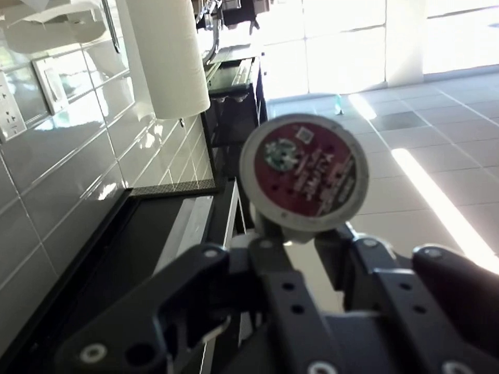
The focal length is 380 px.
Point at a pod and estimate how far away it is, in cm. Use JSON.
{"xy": [304, 171], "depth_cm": 13.6}
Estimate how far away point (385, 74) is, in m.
4.391
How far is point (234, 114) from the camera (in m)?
2.114
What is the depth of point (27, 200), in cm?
68.8
